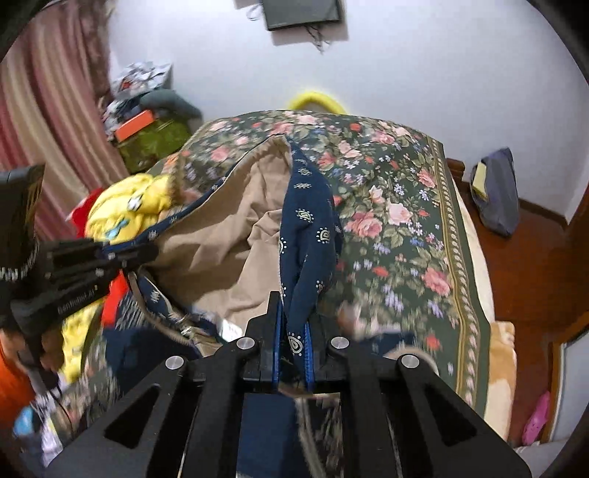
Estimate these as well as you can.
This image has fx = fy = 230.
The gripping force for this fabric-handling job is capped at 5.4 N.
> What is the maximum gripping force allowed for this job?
5.4 N
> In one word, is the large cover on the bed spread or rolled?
Spread
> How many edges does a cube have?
Twelve edges
> Can you tell how far the spot at 327,387 is from the camera (centimetres)?
About 6.6 cm
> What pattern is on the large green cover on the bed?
It has a floral pattern with pink flowers and leaves.
> Under 180 cm from the camera, the spot at 134,121?
Yes
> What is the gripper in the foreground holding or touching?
It is pinching a piece of dark blue patterned fabric that has a beige side.
> Which is nearer to us in this shot, the spot at 190,377 or the dark green floral cover at 390,205?
The spot at 190,377
> Guess how far the spot at 167,148 is from the lens. [centimetres]
About 138.1 cm
